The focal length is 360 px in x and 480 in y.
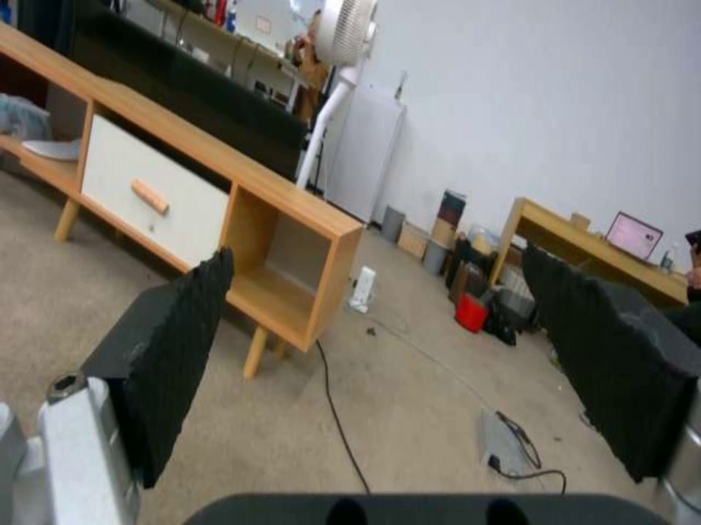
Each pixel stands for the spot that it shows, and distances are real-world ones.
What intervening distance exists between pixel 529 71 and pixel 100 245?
3.761m

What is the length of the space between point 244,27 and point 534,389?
2.331 m

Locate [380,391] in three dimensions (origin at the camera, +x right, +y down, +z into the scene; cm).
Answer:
(10.0, 33.2, 124.6)

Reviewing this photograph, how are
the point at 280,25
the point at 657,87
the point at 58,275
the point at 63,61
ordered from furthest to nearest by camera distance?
the point at 657,87
the point at 280,25
the point at 63,61
the point at 58,275

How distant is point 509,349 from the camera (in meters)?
2.421

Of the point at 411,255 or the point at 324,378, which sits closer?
the point at 324,378

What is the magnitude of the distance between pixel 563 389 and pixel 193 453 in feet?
7.376

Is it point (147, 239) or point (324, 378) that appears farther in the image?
point (324, 378)

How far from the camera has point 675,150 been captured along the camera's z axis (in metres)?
3.318

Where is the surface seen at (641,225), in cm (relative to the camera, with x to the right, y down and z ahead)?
(214.8, -22.7, 261.4)

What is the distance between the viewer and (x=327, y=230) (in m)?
0.879

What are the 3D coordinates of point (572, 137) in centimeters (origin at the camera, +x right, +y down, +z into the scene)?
(219.6, -96.1, 350.2)

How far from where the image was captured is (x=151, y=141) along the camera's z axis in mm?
1015

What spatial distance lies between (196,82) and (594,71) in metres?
3.684

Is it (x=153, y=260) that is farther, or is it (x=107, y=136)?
(x=153, y=260)

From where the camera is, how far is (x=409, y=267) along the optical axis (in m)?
3.133

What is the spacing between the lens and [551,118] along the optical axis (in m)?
3.519

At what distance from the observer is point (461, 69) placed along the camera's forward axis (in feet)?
11.945

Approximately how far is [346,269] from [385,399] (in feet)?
1.314

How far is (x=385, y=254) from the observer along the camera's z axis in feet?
10.333

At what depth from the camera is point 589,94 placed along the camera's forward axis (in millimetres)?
3412

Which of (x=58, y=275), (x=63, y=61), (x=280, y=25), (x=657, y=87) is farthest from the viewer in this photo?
(x=657, y=87)

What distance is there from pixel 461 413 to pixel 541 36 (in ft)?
10.741
